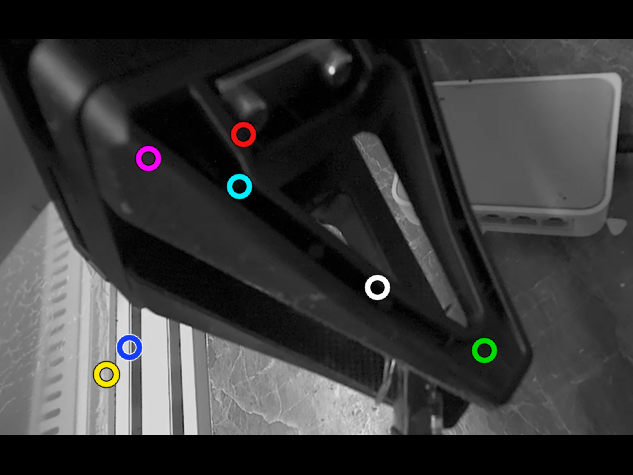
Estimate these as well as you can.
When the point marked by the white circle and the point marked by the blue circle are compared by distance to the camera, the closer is the point marked by the white circle.
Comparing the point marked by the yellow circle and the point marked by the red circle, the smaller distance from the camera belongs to the point marked by the red circle.
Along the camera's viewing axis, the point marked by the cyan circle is 7.5cm out.
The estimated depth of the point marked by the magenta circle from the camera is 7.2cm.
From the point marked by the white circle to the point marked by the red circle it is 3.2cm.
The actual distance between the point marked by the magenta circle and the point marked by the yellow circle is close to 27.0cm.
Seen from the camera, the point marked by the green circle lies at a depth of 8.4cm.
